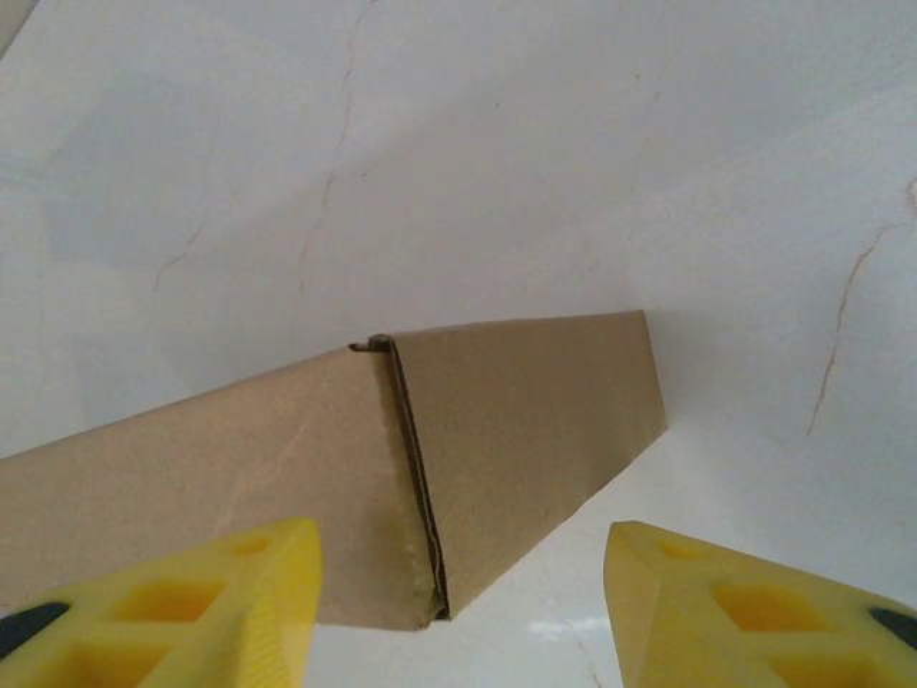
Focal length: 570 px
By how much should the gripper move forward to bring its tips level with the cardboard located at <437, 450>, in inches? About 0.4 in
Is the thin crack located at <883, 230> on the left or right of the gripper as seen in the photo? Right
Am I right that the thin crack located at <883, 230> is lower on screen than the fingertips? No
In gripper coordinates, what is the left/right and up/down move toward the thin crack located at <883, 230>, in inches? Right 5.5 in / up 0.9 in
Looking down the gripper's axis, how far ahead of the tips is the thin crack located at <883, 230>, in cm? About 11.4 cm
